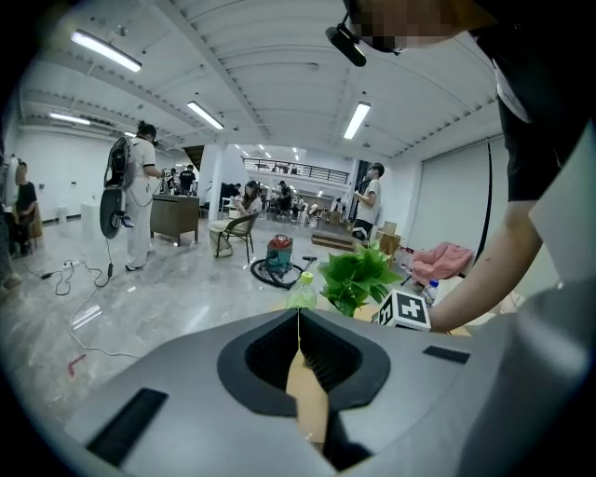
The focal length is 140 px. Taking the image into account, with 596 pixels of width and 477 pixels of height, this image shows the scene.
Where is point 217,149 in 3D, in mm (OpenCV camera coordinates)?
(-2533, -2937, 3716)

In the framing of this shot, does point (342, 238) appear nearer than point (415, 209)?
No

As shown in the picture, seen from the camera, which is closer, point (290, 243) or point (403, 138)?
point (290, 243)

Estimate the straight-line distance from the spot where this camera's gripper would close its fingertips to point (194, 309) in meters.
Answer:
1.186

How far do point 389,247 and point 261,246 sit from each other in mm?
2470

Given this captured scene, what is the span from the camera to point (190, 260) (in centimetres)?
153.7

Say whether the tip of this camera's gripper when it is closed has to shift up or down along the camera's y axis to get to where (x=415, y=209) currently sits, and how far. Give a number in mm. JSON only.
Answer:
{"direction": "up", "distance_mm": 794}

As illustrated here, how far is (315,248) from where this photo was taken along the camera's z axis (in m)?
3.178

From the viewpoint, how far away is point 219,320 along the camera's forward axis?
85.3cm

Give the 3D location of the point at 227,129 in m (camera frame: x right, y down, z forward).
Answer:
(-1.899, -3.095, 3.066)

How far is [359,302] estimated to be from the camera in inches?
15.43

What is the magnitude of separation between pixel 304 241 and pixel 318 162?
352.5 centimetres

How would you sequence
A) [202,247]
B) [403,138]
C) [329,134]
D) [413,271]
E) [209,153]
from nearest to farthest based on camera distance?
1. [413,271]
2. [202,247]
3. [403,138]
4. [329,134]
5. [209,153]

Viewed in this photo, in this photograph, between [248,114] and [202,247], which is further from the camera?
[248,114]

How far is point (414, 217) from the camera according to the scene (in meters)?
2.690

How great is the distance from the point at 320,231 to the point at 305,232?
1.502 feet

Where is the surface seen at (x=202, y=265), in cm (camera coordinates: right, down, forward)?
(-112.5, 29.9, 149.9)

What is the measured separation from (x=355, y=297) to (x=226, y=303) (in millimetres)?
1060

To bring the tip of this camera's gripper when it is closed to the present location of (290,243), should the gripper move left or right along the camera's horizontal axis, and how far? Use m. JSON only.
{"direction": "left", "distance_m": 0.089}

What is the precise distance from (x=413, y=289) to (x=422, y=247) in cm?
111.4

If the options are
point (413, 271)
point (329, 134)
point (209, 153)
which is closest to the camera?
point (413, 271)

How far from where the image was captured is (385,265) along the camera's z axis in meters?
0.345

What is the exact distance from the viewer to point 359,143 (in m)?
3.078

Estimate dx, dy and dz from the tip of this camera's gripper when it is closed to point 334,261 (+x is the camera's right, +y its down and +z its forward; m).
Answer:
(0.089, -0.002, 0.239)

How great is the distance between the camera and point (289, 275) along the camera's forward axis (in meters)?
1.714

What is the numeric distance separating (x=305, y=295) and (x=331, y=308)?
0.476 ft

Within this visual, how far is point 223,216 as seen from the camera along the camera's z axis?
4.128m
